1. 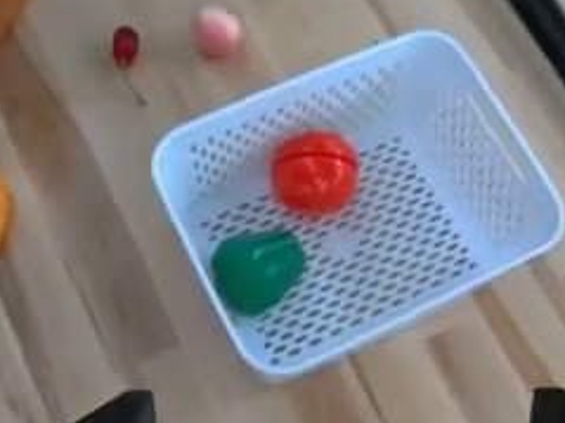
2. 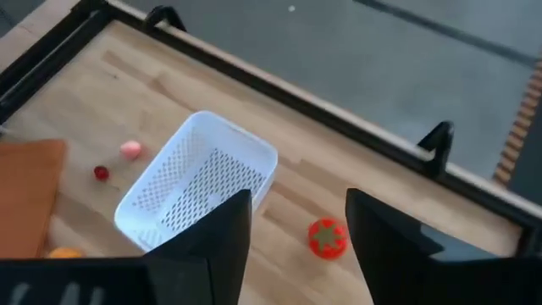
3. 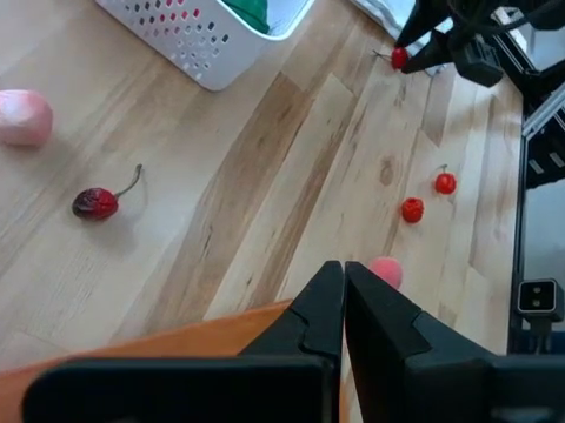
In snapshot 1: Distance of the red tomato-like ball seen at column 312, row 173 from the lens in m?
Roughly 0.458 metres from the viewpoint.
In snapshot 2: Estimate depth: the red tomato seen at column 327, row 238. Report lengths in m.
Approximately 0.366 metres.
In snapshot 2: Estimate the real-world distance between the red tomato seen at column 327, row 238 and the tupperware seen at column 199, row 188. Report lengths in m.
The distance is about 0.215 metres.
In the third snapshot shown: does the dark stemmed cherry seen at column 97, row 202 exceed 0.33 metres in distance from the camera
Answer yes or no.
no
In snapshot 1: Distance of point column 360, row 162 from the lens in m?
Roughly 0.517 metres.
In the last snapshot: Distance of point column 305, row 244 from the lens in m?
Approximately 0.316 metres.
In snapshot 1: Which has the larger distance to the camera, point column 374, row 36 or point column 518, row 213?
Point column 374, row 36 is the farther one.
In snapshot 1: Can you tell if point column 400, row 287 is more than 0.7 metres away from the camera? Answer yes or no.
no
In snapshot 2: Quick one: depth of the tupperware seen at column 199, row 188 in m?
About 0.444 metres from the camera.
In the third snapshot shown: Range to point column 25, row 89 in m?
Point column 25, row 89 sits about 0.237 metres away.
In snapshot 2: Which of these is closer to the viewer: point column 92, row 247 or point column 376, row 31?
Going with point column 92, row 247.
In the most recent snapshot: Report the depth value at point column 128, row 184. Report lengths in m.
The depth is 0.253 metres.
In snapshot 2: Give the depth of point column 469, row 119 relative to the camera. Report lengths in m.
Maybe 1.401 metres.
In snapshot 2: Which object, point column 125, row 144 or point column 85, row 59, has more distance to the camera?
Point column 85, row 59.
